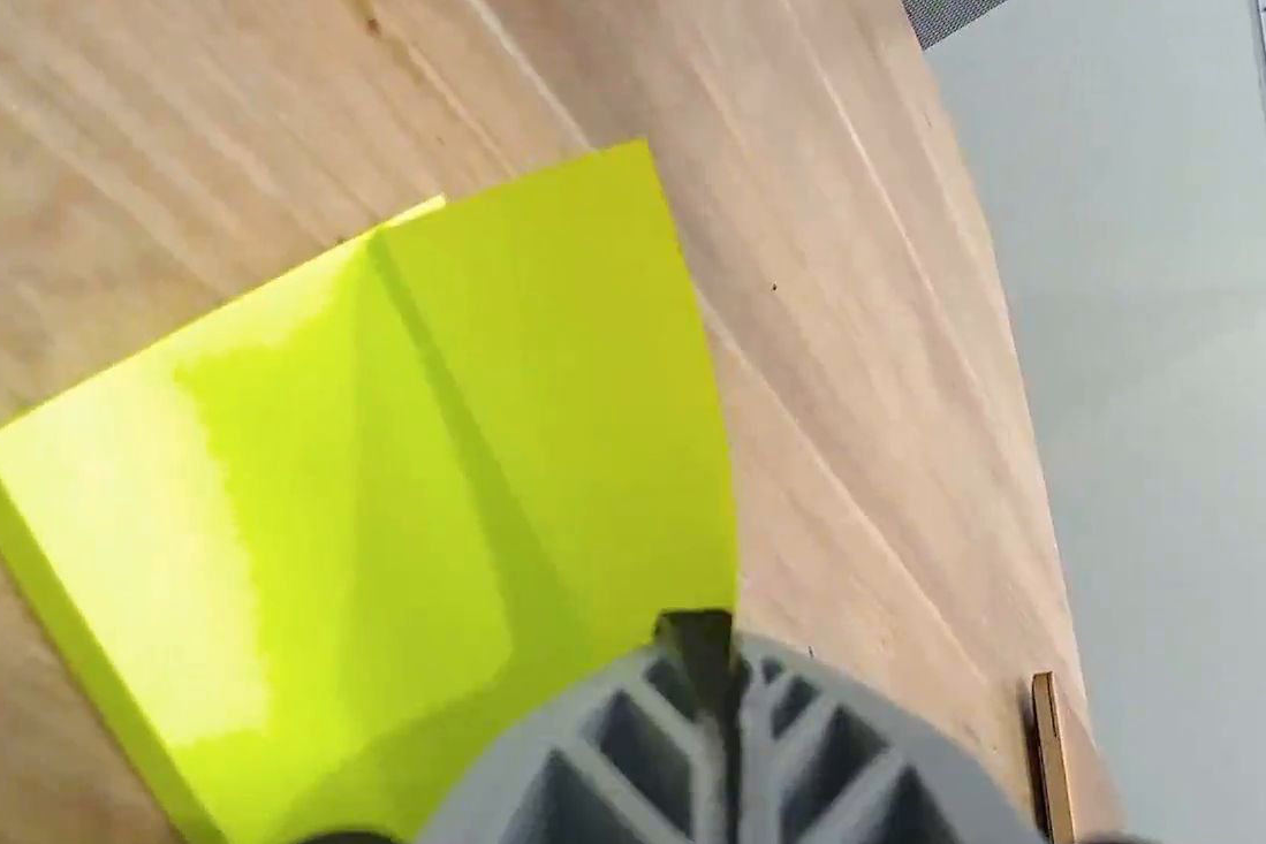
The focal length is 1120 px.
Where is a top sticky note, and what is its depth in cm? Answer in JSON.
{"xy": [546, 404], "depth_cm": 13.4}
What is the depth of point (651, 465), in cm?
13.3
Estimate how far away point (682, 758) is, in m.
0.10
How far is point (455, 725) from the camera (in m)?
0.12
